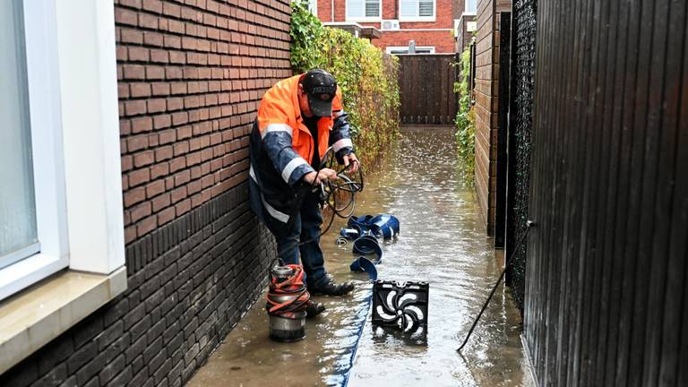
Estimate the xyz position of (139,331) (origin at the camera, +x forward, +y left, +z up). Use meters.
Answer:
(3.89, 1.08, -0.73)

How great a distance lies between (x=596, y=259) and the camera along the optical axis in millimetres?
2973

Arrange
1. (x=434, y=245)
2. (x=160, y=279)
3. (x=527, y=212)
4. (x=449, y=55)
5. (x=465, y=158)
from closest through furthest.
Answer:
(x=160, y=279), (x=527, y=212), (x=434, y=245), (x=465, y=158), (x=449, y=55)

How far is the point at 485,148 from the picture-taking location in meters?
9.18

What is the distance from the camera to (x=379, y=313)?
5.77m

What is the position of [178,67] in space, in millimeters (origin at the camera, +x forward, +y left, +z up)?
(4387, 987, 751)

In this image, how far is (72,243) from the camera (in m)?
3.48

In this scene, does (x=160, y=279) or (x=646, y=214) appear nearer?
(x=646, y=214)

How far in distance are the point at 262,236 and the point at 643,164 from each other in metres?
4.47

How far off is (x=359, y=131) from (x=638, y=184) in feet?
28.8

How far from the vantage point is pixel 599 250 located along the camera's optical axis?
2.92 meters

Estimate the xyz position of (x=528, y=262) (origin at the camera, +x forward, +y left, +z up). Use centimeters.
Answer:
(508, -127, -48)

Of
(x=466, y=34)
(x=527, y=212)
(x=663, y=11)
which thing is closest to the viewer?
(x=663, y=11)

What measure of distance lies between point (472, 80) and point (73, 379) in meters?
10.1

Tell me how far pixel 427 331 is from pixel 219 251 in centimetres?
164

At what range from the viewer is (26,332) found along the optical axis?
277 cm

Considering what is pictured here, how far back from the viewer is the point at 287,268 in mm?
5230

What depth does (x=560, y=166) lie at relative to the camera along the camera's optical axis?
3850 millimetres

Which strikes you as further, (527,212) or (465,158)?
(465,158)

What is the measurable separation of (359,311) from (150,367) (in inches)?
86.8

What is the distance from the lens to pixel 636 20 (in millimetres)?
2496

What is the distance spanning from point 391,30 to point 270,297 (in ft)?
112

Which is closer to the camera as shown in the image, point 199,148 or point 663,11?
point 663,11
